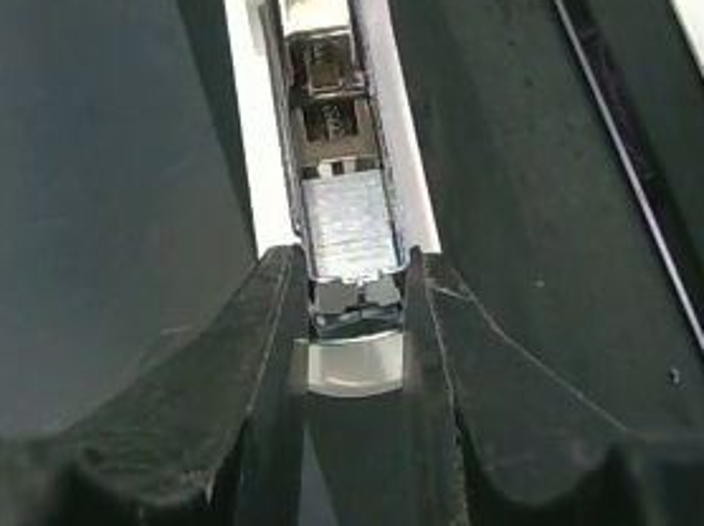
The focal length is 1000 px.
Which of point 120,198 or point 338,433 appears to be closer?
point 338,433

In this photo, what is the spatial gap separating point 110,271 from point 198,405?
1.048 feet

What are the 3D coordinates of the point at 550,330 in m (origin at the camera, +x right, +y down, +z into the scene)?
(0.062, 0.020, 0.314)

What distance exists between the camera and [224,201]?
37.1 centimetres

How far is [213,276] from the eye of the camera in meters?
0.373

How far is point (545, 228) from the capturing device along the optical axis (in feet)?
1.033

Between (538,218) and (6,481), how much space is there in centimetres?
29.2

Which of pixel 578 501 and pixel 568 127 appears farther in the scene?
pixel 568 127

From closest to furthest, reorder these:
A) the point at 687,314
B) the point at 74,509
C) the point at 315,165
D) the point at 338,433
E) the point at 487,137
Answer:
the point at 74,509 → the point at 315,165 → the point at 687,314 → the point at 487,137 → the point at 338,433

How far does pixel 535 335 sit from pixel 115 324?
0.169 metres

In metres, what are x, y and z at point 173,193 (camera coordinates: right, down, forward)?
(-0.068, -0.027, 0.382)

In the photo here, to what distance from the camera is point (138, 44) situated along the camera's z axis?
1.283ft

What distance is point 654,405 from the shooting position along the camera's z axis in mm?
301

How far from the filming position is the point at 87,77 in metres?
0.403

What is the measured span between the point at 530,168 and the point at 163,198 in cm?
14.6

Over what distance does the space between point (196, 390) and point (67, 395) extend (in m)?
0.332

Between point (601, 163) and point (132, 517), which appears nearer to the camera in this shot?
point (132, 517)

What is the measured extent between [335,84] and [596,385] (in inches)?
7.40

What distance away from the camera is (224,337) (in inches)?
4.12

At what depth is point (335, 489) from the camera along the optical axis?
348 mm

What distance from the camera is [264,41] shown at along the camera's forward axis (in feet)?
0.495

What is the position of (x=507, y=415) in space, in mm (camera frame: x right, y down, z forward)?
(13, 13, 85)

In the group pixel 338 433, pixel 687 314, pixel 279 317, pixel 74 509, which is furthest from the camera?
pixel 338 433
